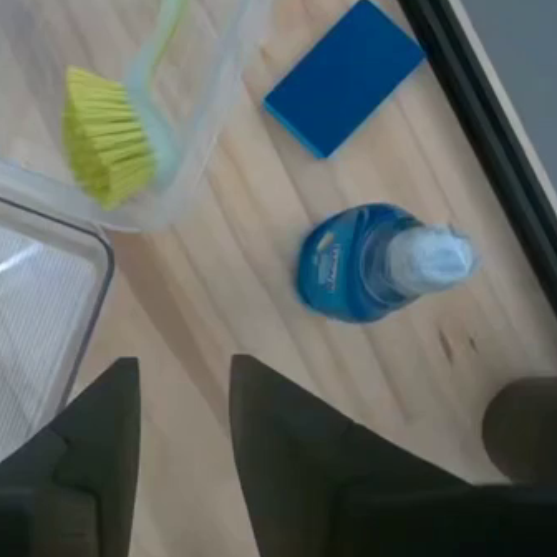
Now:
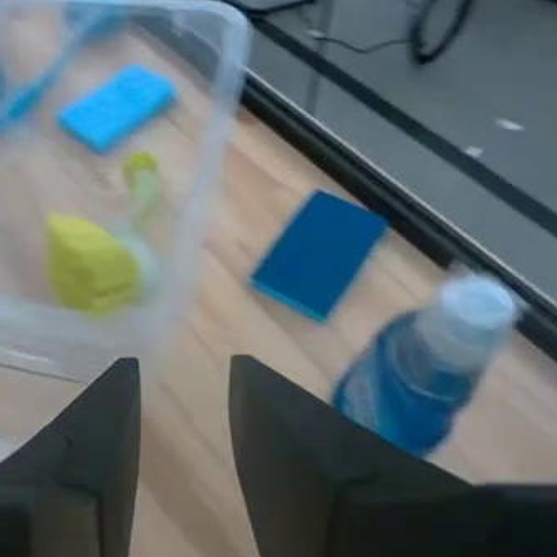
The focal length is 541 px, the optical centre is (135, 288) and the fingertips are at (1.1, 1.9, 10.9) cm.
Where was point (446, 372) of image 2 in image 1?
[394, 290]
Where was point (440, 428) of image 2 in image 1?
[377, 315]
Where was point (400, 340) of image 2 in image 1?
[374, 242]
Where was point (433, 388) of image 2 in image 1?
[381, 295]
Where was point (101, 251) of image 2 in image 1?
[117, 145]
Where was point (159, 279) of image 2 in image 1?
[175, 166]
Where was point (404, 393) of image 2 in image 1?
[359, 286]
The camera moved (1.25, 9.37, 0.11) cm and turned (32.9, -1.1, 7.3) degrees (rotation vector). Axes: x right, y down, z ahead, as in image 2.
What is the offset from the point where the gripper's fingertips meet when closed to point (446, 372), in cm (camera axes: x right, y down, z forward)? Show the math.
Same point in image 1: (394, 290)
Lens distortion: small
Corrected for the turn = (394, 290) rotated by (-32.9, 1.1, -7.3) degrees = (473, 597)
Parallax in y = 597 − 372 = 225 px
Pixels from centre = 597 − 288 = 309 px
Depth = (focal length × move down − pixels from centre × move ahead) / parallax = (541 × 9.37 − 309 × 0.11) / 225 = (5069.17 − 33.99) / 225 = 5035.18 / 225 = 22.4 cm
Right of the camera = (x − centre x) × depth / focal length = (446 − 135) × 22.4 / 541 = 12.9 cm
Down from the camera = (y − centre y) × depth / focal length = (372 − 288) × 22.4 / 541 = 3.5 cm
Offset = (right, down, depth) − fingertips = (12.9, 3.5, 22.4) − (1.1, 1.9, 10.9) = (11.8, 1.6, 11.5) cm
If I closed now, would that point be between the fingertips? no
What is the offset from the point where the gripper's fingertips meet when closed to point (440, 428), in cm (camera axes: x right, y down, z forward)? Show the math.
Same point in image 1: (377, 315)
Lens distortion: small
Corrected for the turn = (377, 315) rotated by (-32.9, 1.1, -7.3) degrees = (467, 635)
Parallax in y = 635 − 428 = 207 px
Pixels from centre = 635 − 288 = 347 px
Depth = (focal length × move down − pixels from centre × move ahead) / parallax = (541 × 9.37 − 347 × 0.11) / 207 = (5069.17 − 38.17) / 207 = 5031 / 207 = 24.3 cm
Right of the camera ≈ 13.8 cm
Down from the camera ≈ 6.4 cm
Offset = (right, down, depth) − fingertips = (13.8, 6.4, 24.3) − (1.1, 1.9, 10.9) = (12.7, 4.5, 13.4) cm
If I closed now, would that point be between the fingertips? no
